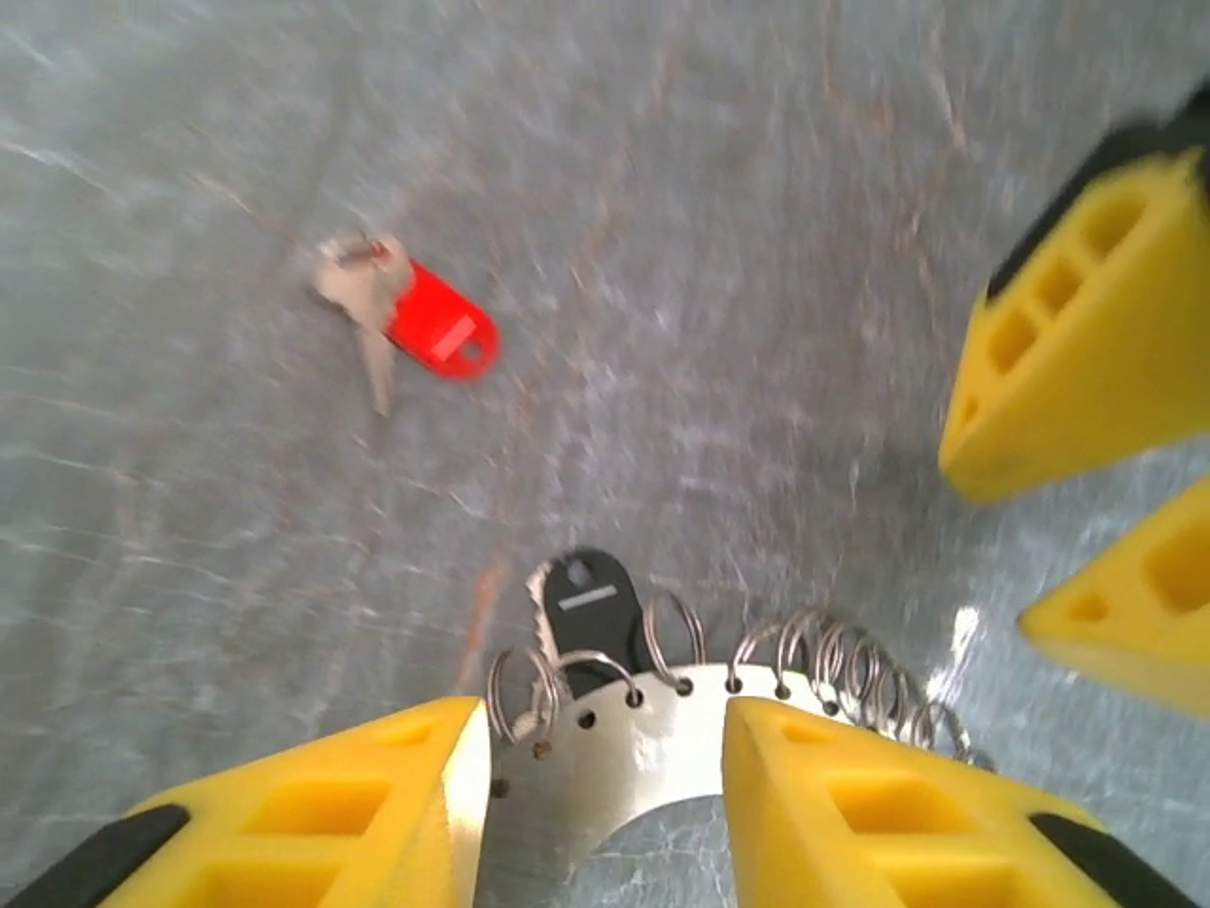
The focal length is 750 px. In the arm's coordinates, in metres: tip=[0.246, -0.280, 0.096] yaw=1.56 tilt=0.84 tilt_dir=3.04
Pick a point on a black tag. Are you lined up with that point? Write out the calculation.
Black tag: pixel (590, 596)
Spot straight below the gripper: (576, 740)
Gap right in the picture ≈ 0.004 m
Gap up in the picture ≈ 0.033 m
Picture right, in the arm's axes = (cos(yaw), sin(yaw)) = (cos(1.56), sin(1.56)) = (0.011, 1.000)
Picture up, in the arm's axes = (-sin(yaw), cos(yaw)) = (-1.000, 0.011)
Move = gap right × picture right + gap up × picture up = 0.004 × (0.011, 1.000) + 0.033 × (-1.000, 0.011) = (-0.033, 0.004) m
Goal = tip + move = (0.246, -0.280) + (-0.033, 0.004) = (0.213, -0.276) m
Distance to move = √((-0.033)² + 0.004²) = 0.033 m
Lined up (within 0.02 m)? 0.033 ≥ 0.02, so no
